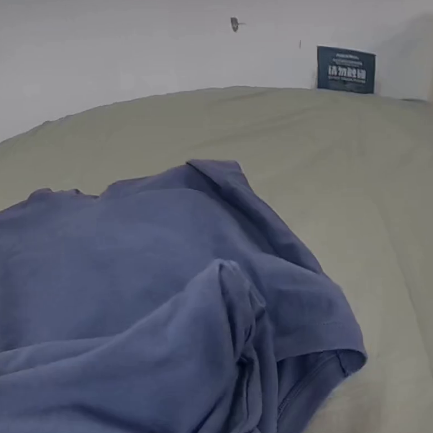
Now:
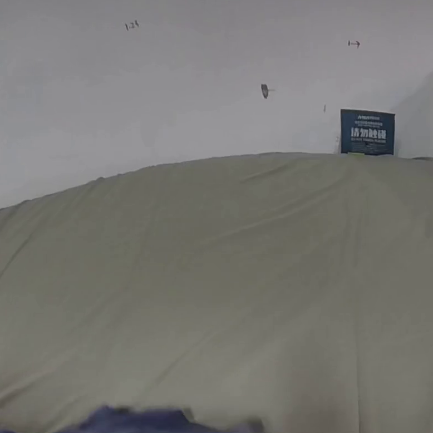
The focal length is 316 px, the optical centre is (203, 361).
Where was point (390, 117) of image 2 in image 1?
[371, 57]
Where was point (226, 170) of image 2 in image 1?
[192, 98]
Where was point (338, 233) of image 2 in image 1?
[337, 142]
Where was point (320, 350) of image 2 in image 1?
[352, 256]
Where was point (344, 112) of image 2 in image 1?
[321, 49]
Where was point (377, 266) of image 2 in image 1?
[394, 174]
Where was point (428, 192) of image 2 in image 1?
[423, 122]
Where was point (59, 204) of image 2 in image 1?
[1, 149]
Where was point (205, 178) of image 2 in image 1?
[168, 105]
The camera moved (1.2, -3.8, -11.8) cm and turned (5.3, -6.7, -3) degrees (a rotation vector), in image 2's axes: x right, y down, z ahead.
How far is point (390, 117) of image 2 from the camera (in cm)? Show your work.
Match in image 1: (371, 57)
Lens distortion: too large to triangulate
Estimated depth ≈ 65.3 cm
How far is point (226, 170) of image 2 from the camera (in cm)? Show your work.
Match in image 1: (192, 98)
Lens distortion: too large to triangulate
Estimated depth ≈ 68.5 cm
